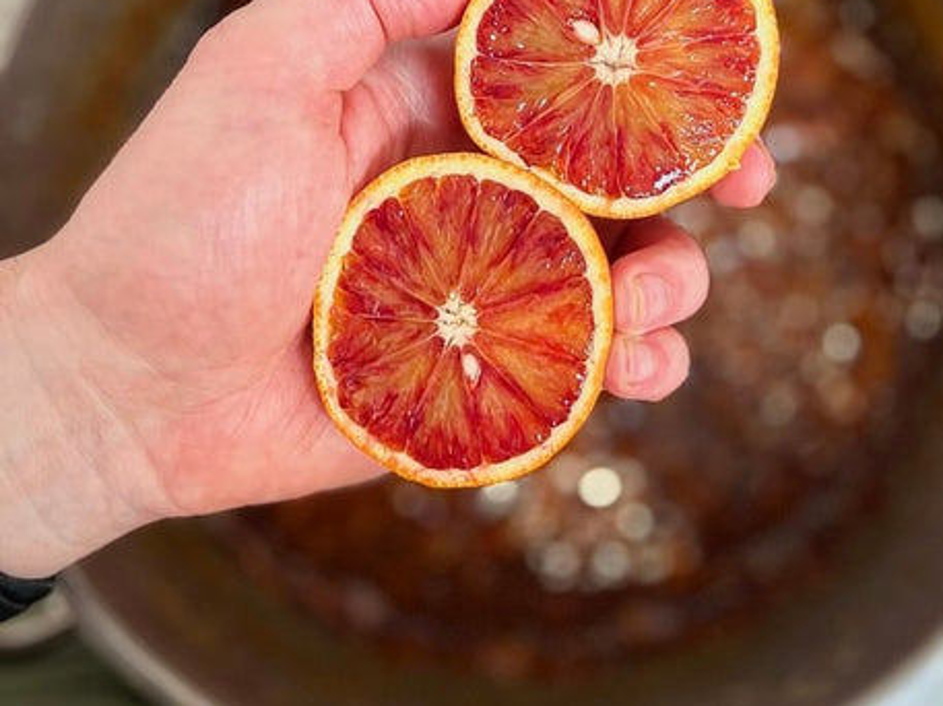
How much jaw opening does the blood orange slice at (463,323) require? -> 61 millimetres
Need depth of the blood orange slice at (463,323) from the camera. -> 385 millimetres
